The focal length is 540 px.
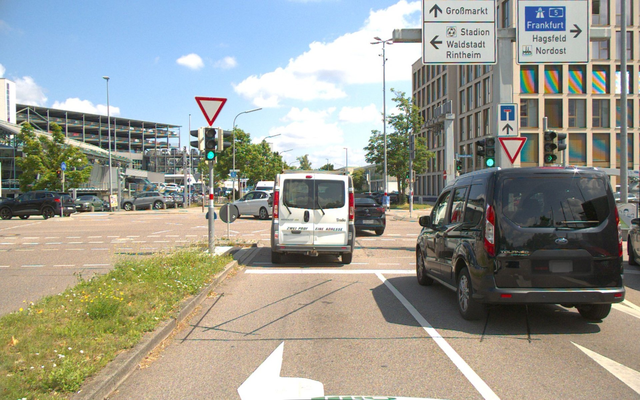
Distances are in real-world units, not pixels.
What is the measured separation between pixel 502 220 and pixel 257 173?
62553 millimetres

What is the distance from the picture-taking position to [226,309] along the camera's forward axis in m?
7.16

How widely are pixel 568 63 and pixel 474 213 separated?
414 inches

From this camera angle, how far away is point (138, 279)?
840 cm

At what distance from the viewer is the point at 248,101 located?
14.1m

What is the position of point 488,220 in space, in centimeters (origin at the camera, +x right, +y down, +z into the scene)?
(187, 26, 617)

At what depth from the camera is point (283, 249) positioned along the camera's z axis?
439 inches

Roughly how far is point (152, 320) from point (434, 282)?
15.9 feet

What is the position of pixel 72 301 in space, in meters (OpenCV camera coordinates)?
(-3.21, 1.27, 6.83)

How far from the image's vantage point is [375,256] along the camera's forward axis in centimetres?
1391

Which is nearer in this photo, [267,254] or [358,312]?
[358,312]

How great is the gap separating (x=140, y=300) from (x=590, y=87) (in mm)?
61245

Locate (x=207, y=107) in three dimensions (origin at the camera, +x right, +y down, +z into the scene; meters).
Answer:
(-3.04, -2.20, 13.89)

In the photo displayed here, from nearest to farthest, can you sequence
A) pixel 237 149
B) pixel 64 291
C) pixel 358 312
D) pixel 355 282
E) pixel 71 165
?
pixel 358 312
pixel 64 291
pixel 355 282
pixel 71 165
pixel 237 149

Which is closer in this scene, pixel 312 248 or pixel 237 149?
pixel 312 248

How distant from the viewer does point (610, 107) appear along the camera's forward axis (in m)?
58.3

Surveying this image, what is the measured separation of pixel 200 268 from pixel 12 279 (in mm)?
3545

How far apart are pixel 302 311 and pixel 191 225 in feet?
62.7

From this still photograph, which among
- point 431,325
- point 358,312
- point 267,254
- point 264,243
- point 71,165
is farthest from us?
point 71,165

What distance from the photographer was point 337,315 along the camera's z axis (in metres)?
6.86

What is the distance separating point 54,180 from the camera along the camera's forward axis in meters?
41.0

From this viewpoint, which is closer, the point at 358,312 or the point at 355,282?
the point at 358,312

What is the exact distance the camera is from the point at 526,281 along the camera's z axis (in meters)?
5.80
